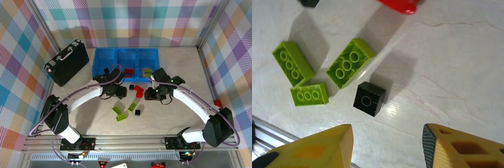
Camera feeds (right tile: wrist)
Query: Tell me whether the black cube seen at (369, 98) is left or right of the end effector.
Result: Left
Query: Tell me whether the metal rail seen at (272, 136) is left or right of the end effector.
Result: Left
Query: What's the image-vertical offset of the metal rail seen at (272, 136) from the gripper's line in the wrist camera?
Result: Down by 0.206 m
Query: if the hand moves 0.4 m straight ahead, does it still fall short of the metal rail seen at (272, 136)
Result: No
